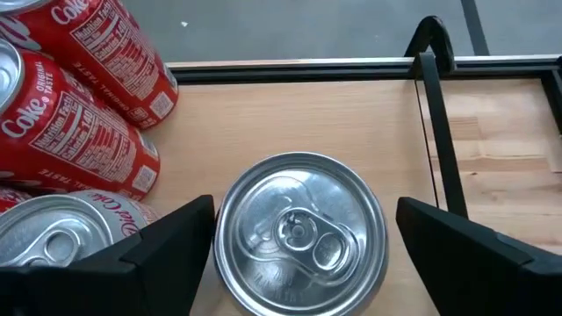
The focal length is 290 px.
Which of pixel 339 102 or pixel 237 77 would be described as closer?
pixel 339 102

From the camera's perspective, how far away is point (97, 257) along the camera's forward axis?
6.0 centimetres

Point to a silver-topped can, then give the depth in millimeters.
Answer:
(299, 233), 93 millimeters

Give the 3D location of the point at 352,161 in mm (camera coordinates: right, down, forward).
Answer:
(53, 2, 226)

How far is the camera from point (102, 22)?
0.157 m

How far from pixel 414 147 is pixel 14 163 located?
247 mm

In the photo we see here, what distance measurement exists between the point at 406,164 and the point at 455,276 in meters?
0.157

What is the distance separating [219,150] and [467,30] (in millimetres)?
1742

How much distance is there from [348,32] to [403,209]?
161.0cm

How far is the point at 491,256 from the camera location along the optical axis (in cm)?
6.5

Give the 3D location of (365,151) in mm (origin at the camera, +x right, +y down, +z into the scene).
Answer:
(64, -6, 228)

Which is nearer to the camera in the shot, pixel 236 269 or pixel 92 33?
pixel 236 269

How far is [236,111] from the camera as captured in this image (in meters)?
0.249

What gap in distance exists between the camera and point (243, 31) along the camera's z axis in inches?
61.74

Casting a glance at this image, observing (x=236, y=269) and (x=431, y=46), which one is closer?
(x=236, y=269)

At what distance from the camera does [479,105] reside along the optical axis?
39.7cm

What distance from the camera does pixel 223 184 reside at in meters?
0.225

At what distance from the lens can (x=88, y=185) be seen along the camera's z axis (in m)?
0.162
